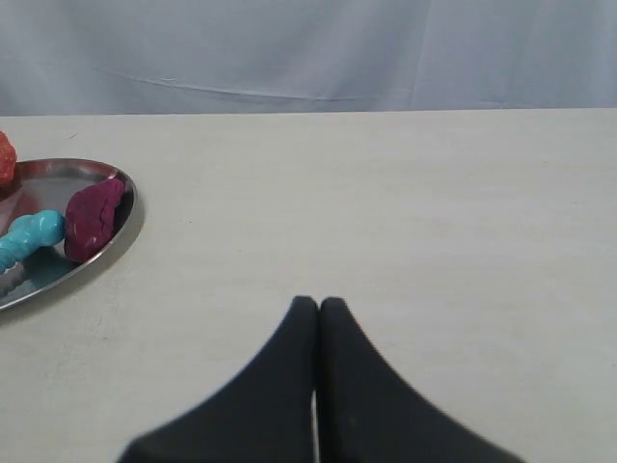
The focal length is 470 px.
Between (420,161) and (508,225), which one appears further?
(420,161)

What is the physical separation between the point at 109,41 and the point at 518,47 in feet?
2.765

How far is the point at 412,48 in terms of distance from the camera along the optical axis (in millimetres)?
993

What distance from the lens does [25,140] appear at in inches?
25.69

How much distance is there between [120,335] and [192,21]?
79.8 centimetres

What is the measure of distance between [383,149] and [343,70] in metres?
0.496

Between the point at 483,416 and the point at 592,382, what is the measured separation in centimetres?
8.0

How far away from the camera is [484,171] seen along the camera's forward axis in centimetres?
53.8

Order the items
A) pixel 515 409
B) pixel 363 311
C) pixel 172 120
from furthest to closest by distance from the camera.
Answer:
1. pixel 172 120
2. pixel 363 311
3. pixel 515 409

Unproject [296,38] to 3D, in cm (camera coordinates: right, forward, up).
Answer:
(-2.3, 99.8, 36.4)

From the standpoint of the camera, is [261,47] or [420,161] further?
[261,47]

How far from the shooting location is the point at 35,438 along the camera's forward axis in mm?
293

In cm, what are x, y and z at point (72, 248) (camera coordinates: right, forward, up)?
(-20.4, 41.7, -3.1)

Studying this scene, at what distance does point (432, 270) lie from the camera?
1.327 ft

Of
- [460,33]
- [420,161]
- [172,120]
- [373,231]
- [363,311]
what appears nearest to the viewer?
[363,311]

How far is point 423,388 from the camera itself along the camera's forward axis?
1.024ft

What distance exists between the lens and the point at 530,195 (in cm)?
49.4

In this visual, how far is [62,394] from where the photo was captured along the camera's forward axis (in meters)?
0.319

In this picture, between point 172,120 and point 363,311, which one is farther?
point 172,120

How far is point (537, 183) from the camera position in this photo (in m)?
0.511

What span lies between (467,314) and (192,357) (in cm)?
20.6

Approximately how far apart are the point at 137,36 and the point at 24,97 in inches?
11.88

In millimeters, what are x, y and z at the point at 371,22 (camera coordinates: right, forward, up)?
(131, 970, 385)
